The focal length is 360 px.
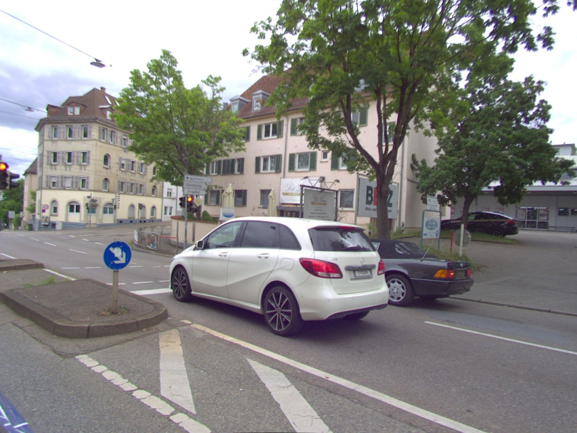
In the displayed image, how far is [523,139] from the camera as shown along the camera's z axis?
19.9m

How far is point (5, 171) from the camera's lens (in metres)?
10.6

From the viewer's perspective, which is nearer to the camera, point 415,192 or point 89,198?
point 415,192

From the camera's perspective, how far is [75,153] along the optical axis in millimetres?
44483

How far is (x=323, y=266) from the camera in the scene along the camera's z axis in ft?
14.6

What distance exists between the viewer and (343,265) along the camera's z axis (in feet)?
14.8

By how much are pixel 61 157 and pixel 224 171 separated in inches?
986

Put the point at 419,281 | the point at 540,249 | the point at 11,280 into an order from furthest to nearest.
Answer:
the point at 540,249, the point at 11,280, the point at 419,281

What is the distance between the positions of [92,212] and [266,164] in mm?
26487

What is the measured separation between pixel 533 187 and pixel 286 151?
1721cm

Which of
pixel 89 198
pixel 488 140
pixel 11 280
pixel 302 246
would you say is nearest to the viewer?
pixel 302 246

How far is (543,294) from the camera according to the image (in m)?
9.03

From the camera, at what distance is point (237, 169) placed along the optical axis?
34128 mm

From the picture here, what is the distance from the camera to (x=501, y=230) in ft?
73.6

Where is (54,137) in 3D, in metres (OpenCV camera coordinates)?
(-30.43, -10.02, 45.79)

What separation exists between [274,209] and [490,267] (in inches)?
628

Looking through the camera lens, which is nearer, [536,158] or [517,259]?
[517,259]

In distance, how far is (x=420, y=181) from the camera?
22.7 meters

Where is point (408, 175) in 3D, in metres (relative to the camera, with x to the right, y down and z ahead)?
(7.84, -2.63, 23.84)

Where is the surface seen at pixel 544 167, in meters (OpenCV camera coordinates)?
(13.75, -2.55, 19.86)

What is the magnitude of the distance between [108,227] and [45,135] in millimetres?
13989

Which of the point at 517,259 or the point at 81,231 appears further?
the point at 81,231

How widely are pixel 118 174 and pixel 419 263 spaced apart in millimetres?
48511
